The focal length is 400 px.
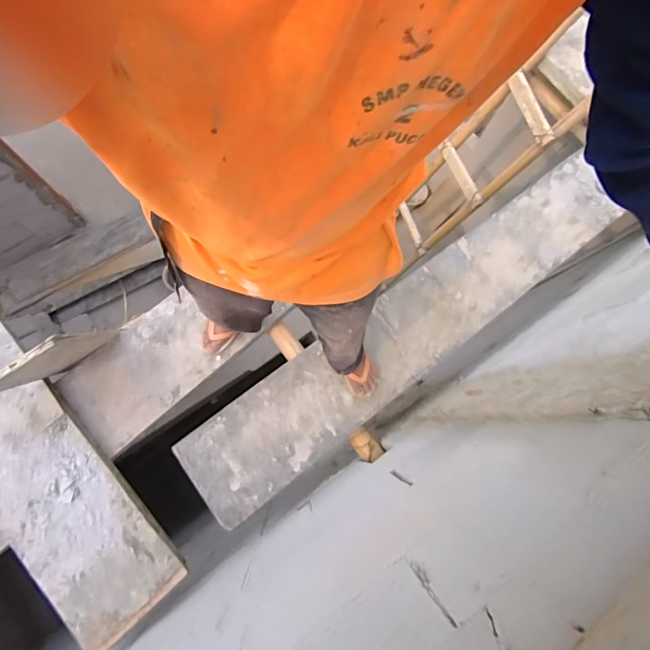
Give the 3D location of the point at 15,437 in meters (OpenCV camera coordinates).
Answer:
(-0.937, 0.340, 1.222)

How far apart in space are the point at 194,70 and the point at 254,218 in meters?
0.146

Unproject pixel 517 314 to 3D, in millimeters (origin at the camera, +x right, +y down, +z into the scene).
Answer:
(1079, -59, 2266)

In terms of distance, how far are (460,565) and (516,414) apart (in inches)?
13.76

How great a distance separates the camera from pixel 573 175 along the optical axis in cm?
171.5

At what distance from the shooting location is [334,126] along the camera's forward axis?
0.231 meters

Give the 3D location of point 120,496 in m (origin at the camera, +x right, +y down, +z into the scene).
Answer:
(-0.606, 0.509, 1.197)

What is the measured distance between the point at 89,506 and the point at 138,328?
0.559m

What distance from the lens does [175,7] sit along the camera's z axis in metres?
0.153

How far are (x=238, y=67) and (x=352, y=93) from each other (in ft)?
0.198

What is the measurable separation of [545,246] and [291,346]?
3.482ft

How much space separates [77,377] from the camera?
4.335 ft

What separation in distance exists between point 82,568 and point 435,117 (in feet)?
4.678

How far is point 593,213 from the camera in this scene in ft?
5.467

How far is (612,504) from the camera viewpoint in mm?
394

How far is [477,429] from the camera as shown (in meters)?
0.833

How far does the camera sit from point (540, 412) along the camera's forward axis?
67.0 centimetres

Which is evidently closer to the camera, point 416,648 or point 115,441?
point 416,648

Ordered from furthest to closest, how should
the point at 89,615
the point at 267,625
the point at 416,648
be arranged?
the point at 89,615
the point at 267,625
the point at 416,648

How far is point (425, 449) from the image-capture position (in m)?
0.977

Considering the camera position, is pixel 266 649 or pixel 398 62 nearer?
pixel 398 62

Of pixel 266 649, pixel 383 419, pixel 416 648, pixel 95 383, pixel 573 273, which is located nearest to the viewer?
pixel 416 648

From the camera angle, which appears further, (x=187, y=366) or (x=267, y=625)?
(x=187, y=366)
